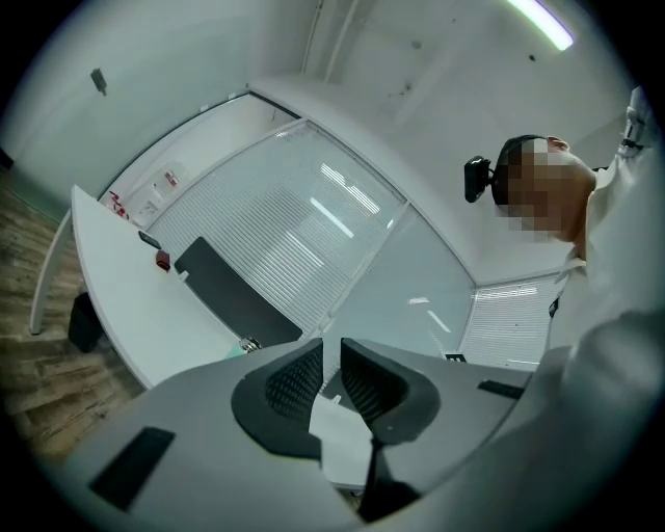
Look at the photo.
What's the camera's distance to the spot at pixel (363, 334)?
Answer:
0.940m
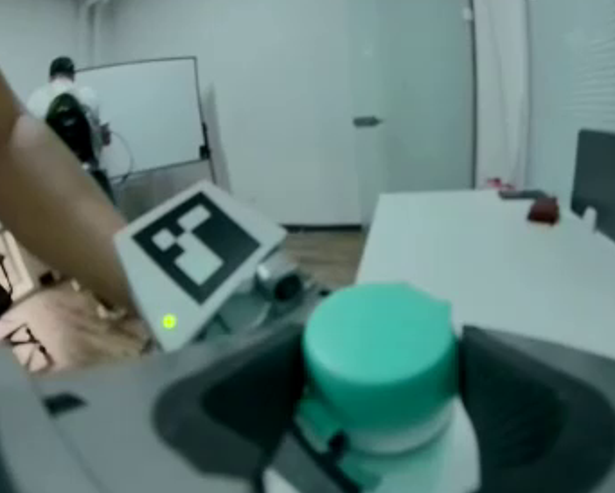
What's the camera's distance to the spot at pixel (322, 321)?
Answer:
0.099m
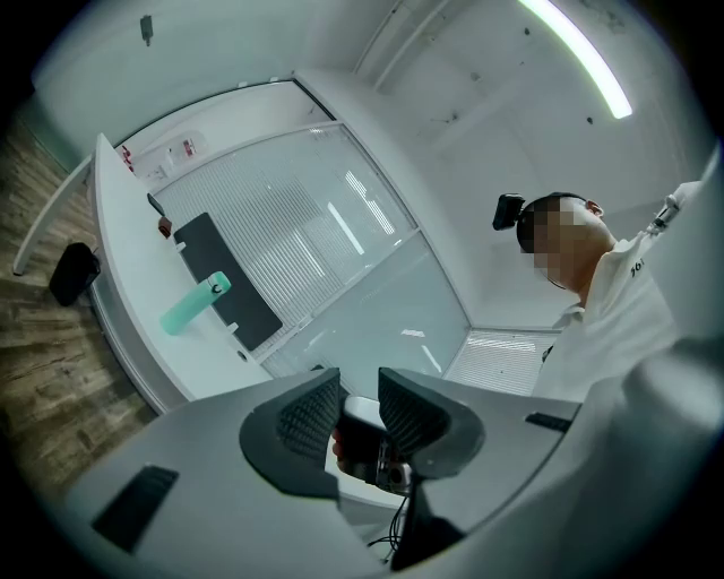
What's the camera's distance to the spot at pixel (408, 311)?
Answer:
1.346m
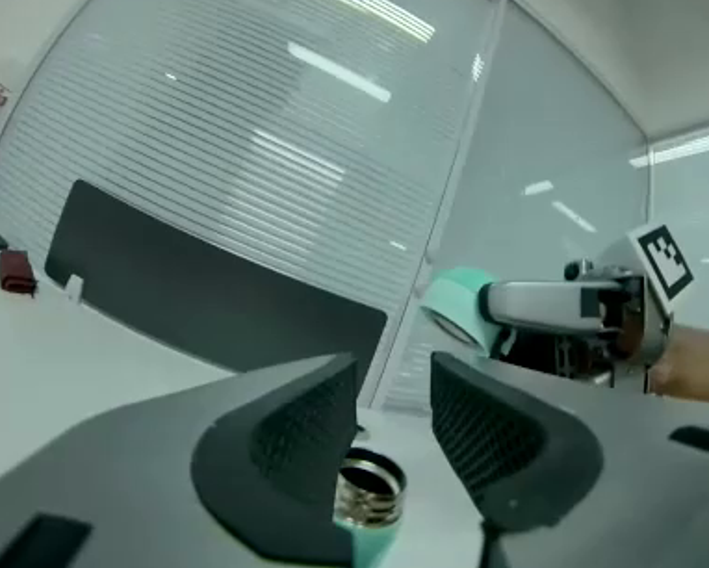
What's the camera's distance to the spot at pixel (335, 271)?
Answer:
0.690m
